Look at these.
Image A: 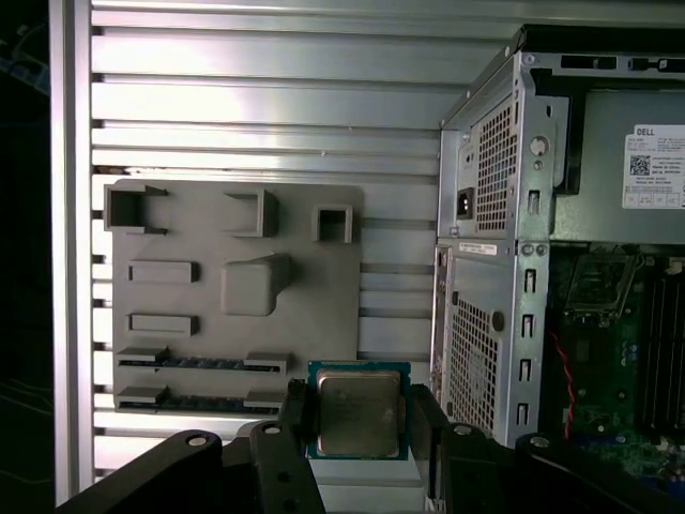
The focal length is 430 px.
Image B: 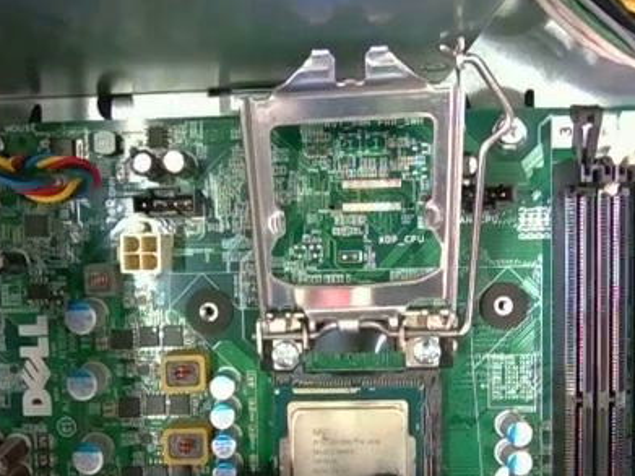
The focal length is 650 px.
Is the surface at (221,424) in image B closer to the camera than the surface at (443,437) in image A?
No.
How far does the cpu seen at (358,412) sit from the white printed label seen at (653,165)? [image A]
0.196 metres.
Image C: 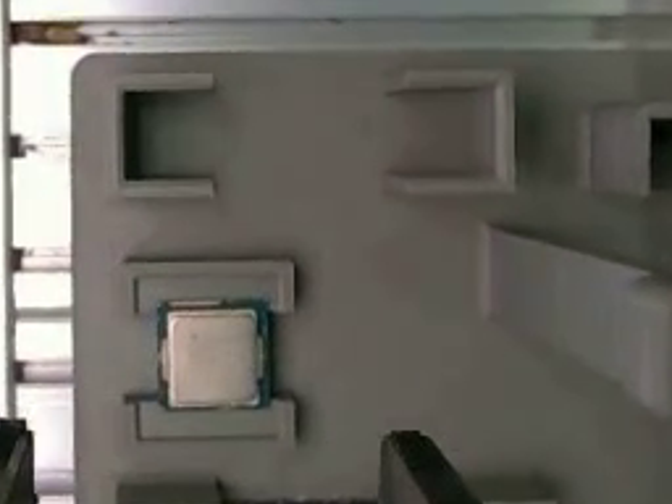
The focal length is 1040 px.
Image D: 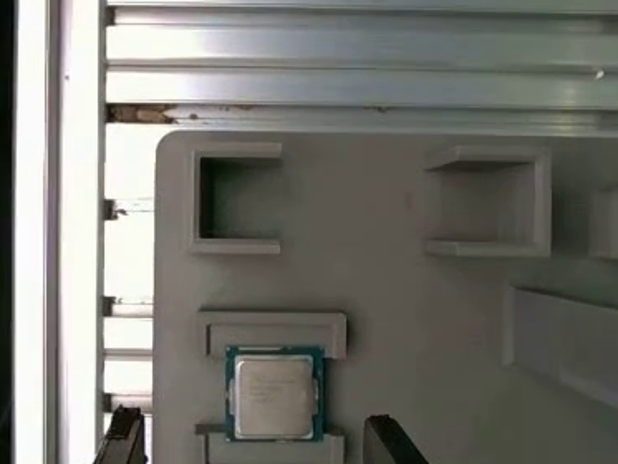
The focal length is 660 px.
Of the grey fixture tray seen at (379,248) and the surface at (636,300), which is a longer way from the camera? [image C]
The grey fixture tray seen at (379,248).
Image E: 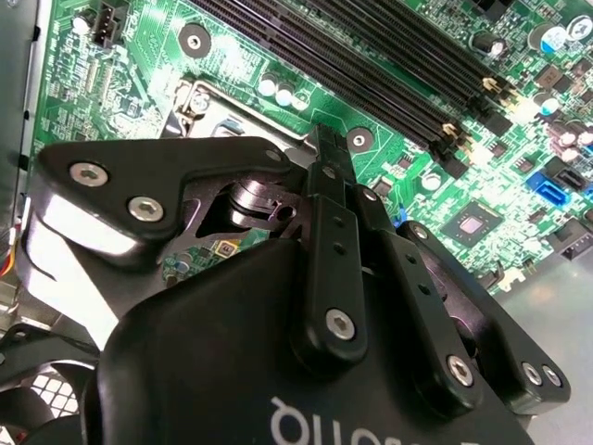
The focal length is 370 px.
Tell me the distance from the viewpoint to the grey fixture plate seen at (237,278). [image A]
0.232 metres.
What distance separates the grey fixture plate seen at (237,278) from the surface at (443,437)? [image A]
0.153 metres.
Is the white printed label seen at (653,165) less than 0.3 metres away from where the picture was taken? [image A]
Yes.
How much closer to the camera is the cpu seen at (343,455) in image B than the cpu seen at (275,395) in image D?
0.096 metres.
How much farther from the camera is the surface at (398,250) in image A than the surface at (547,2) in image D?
0.092 metres.
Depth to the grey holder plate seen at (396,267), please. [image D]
0.271 metres.
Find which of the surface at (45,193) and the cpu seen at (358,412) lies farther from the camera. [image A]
The surface at (45,193).
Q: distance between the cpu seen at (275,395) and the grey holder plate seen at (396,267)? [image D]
0.070 metres.
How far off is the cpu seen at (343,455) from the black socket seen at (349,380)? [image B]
0.019 metres.
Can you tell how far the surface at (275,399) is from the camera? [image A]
0.361 metres.
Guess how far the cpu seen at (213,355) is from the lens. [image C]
0.353 metres.
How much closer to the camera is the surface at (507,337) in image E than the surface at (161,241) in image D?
0.164 metres.
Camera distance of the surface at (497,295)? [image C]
0.371 metres.
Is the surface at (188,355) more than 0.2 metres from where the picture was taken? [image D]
Yes.
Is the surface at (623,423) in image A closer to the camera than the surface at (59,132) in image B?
No.
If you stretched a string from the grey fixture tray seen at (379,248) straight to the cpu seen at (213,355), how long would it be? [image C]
0.069 metres.
